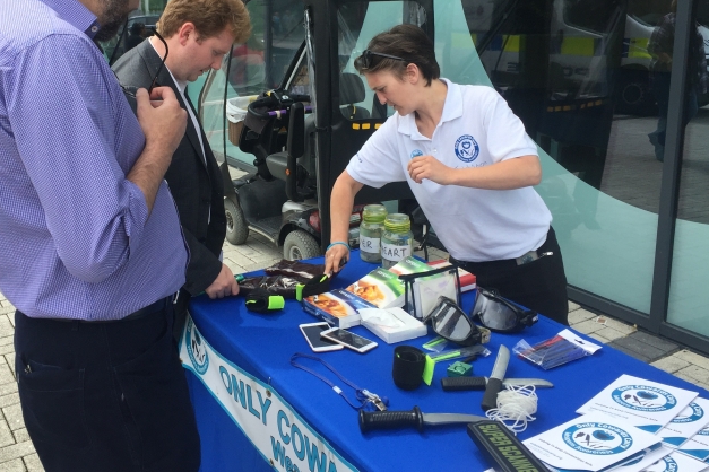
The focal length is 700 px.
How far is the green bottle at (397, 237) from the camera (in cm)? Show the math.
Opposite edges: (390, 213), (390, 267)
Physical size ≈ 19.2 cm
Apparent size = 267 - 213 = 54 px
Depth = focal length × physical size / apparent size = 700 × 19.2 / 54 = 248.9 cm
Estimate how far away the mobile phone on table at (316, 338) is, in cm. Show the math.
Opposite edges: (299, 325), (343, 348)
Physical size ≈ 14.1 cm
Apparent size = √((343 - 299)² + (348 - 325)²) = 50 px
Depth = focal length × physical size / apparent size = 700 × 14.1 / 50 = 197.4 cm
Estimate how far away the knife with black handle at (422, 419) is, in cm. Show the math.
Opposite edges: (358, 420), (485, 417)
Physical size ≈ 27.9 cm
Apparent size = √((485 - 358)² + (420 - 417)²) = 127 px
Depth = focal length × physical size / apparent size = 700 × 27.9 / 127 = 153.8 cm
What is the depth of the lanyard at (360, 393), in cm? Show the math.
Opposite edges: (293, 354), (384, 411)
Physical size ≈ 25.5 cm
Apparent size = √((384 - 293)² + (411 - 354)²) = 107 px
Depth = focal length × physical size / apparent size = 700 × 25.5 / 107 = 166.8 cm
